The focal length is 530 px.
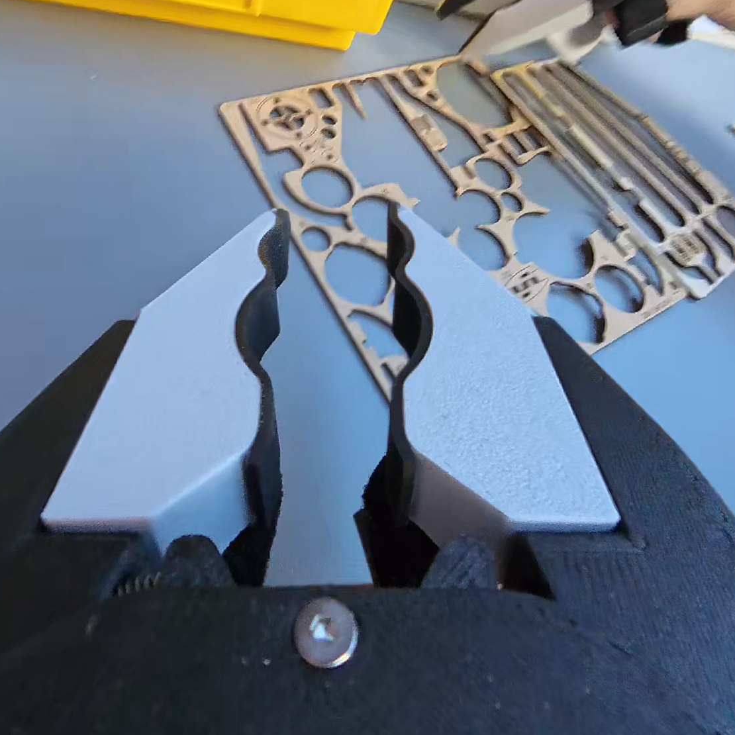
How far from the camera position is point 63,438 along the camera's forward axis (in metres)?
0.07

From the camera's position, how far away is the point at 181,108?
228mm

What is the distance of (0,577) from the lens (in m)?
0.06

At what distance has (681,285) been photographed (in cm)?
27.6

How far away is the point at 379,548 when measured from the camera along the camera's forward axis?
0.19 meters

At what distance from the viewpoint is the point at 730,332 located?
27.5cm

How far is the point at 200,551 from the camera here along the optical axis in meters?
0.06

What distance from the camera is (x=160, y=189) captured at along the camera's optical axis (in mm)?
210

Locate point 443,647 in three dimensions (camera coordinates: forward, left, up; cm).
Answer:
(5.6, -0.7, -2.4)

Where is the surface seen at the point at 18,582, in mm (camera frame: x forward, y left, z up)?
(62, 38, -22)

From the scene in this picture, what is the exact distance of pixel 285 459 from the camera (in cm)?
18.8

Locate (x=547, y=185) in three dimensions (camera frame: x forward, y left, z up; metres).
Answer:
(0.278, -0.097, 0.100)
